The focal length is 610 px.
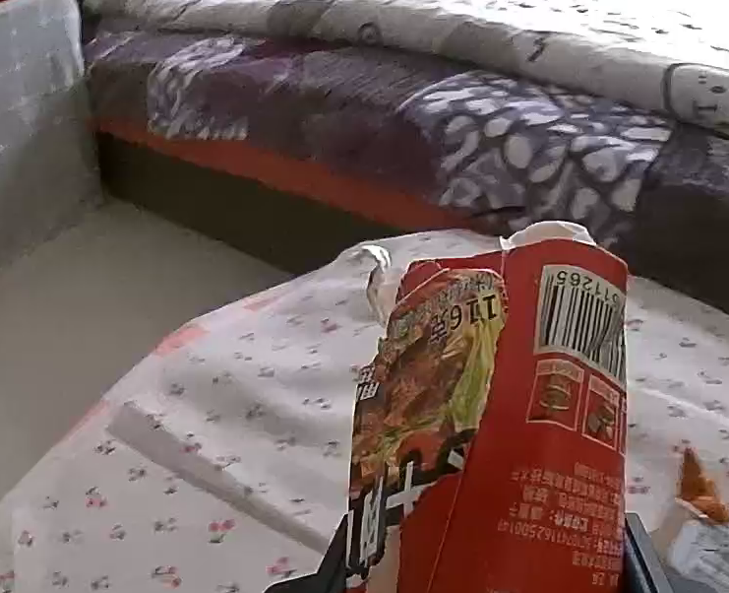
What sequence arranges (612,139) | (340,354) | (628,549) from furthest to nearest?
(612,139) → (340,354) → (628,549)

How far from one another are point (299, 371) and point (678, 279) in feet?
1.18

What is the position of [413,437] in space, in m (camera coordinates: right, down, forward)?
(0.008, 0.023, 0.100)

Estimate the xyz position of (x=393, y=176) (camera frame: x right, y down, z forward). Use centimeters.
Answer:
(3.0, -14.2, 71.3)

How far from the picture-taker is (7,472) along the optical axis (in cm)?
70.5

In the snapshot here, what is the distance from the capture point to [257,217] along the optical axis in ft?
3.22

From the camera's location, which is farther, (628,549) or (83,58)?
(83,58)

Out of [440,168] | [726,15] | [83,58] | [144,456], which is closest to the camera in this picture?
[144,456]

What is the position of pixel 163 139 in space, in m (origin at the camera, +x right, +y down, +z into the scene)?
(-0.372, -0.288, 1.042)

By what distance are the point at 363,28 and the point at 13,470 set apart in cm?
81.1

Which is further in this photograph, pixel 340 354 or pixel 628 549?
pixel 340 354

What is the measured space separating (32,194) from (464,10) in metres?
0.92

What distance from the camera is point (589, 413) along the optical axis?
90 millimetres

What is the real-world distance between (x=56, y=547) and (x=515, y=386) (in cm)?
33.5

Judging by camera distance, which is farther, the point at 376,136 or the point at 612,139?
the point at 376,136

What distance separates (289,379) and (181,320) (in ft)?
1.95

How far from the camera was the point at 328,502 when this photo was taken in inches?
13.09

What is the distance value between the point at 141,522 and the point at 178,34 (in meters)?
1.08

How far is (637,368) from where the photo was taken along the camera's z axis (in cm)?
40.0

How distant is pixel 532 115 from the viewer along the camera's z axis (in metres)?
0.63

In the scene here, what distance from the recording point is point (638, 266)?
543 millimetres

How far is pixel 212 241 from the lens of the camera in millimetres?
1135

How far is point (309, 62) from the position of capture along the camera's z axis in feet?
2.78
